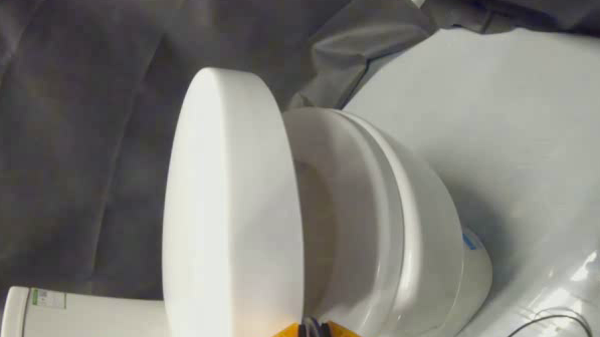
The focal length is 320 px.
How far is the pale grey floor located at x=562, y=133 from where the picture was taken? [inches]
17.9
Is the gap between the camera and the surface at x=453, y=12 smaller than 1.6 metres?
Yep.
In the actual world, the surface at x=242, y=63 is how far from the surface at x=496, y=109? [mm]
688
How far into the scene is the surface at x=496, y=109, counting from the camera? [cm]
58.6
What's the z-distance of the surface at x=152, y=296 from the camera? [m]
1.067
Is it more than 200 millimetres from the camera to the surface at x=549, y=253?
Yep.
